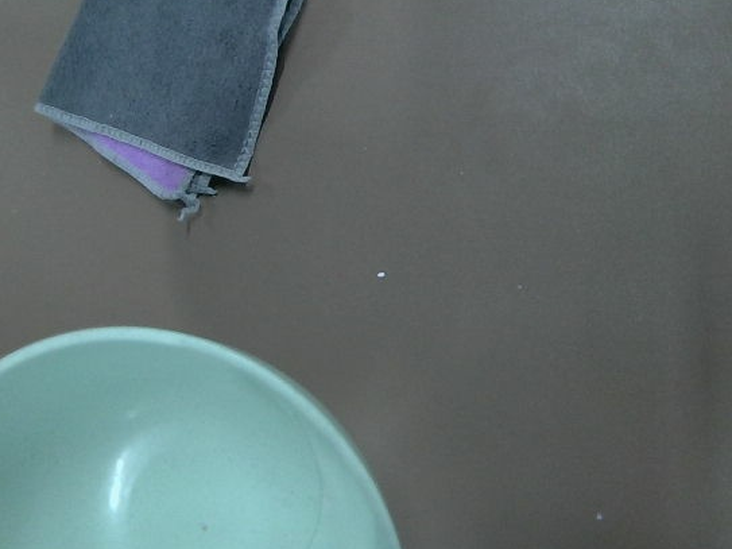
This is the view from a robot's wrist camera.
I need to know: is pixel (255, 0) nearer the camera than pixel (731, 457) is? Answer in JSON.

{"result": false}

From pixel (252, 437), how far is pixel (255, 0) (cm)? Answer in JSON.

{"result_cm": 21.0}

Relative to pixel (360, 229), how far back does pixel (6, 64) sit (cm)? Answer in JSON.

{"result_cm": 6.9}

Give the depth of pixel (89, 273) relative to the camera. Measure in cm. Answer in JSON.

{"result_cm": 33.7}

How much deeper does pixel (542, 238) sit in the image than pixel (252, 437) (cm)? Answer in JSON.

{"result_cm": 7.0}

